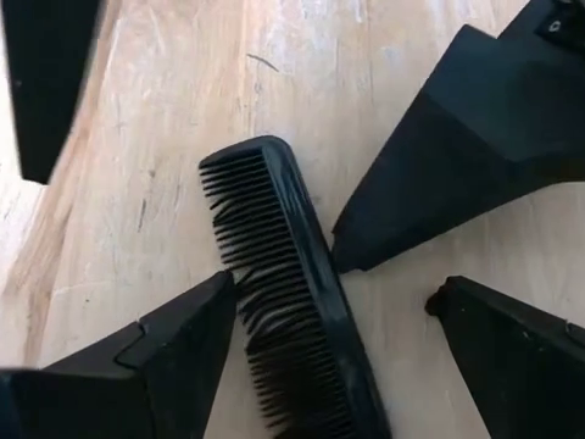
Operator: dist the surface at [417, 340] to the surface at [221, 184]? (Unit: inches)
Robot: About 2.9 inches, straight-line.
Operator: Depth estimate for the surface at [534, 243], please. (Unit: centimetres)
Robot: Roughly 11.7 centimetres.
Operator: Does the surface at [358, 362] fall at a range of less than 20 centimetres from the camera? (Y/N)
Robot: Y
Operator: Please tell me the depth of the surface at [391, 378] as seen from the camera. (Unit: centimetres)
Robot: Close to 10.8 centimetres.
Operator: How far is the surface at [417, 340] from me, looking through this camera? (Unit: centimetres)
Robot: It's 11.0 centimetres away.
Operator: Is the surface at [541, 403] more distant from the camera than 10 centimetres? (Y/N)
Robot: N
